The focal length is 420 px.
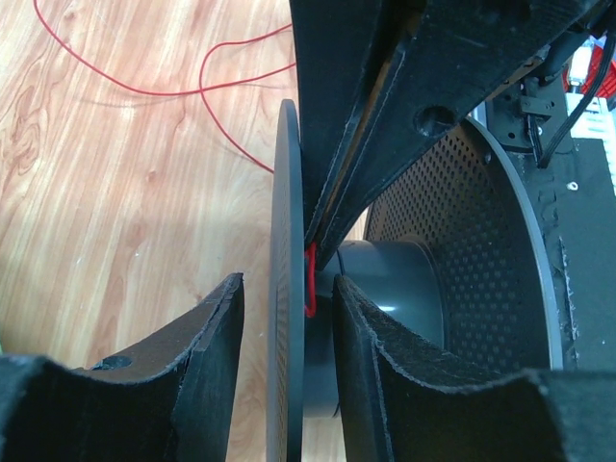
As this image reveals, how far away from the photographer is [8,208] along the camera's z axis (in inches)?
11.64

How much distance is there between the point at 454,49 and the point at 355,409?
3.10 inches

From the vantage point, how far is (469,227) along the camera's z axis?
5.91 inches

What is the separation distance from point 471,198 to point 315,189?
5.9 cm

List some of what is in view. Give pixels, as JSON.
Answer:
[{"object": "red wire", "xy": [154, 92]}]

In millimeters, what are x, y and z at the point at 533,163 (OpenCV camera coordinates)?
(191, -57, 359)

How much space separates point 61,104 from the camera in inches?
13.06

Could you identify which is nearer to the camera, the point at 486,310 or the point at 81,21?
the point at 486,310

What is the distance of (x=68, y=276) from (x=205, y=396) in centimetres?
25.2

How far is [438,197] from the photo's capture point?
16.8 centimetres

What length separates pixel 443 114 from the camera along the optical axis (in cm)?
9.6

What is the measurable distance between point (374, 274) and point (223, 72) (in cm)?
27.0

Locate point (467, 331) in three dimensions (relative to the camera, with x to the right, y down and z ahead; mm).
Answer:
(56, 35, 148)

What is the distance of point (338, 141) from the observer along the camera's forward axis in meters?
0.11

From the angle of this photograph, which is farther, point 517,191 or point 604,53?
point 604,53

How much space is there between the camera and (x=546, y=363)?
0.379 ft

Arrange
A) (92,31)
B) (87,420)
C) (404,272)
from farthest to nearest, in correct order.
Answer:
(92,31) > (404,272) > (87,420)

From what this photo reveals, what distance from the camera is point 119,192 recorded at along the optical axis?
0.31 metres
